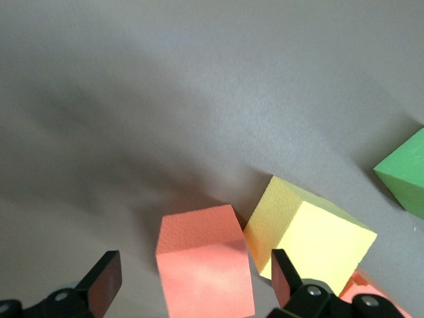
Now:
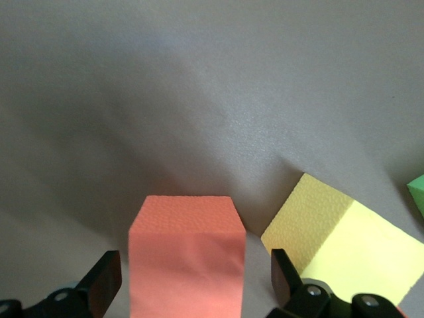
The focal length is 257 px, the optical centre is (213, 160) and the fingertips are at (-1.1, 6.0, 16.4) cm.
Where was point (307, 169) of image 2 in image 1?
[278, 168]
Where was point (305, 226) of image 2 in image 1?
[272, 223]
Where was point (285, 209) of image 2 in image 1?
[260, 207]
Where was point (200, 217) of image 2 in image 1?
[208, 230]
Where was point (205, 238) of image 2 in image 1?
[213, 248]
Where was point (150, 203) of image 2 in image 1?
[166, 223]
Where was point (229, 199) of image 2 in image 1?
[230, 207]
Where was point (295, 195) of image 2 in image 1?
[266, 195]
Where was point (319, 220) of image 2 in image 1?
[281, 217]
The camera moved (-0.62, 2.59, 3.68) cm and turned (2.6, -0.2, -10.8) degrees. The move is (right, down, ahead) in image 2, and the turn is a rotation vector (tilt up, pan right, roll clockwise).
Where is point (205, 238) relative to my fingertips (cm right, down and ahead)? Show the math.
Match in image 1: (213, 248)
Lens distortion: small
Without the rotation = (213, 248) rotated by (-2.6, 0.2, 10.8) degrees = (196, 260)
Parallax in y = 260 - 238 = 22 px
Pixels from centre = 260 - 160 = 100 px
Depth = (focal length * move down - pixels from centre * move ahead) / parallax = (257 * 2.59 - 100 * 3.68) / 22 = (665.63 - 368) / 22 = 297.63 / 22 = 13.5 cm
Right of the camera = (x - centre x) * depth / focal length = (205 - 213) * 13.5 / 257 = -0.4 cm
Down from the camera = (y - centre y) * depth / focal length = (238 - 160) * 13.5 / 257 = 4.1 cm
From the fingertips = (right, down, depth) - fingertips = (-0.4, 4.1, 13.5) - (-1.1, 6.0, 16.4) = (0.7, -1.9, -2.9) cm
Would closing now pinch that exact spot? no
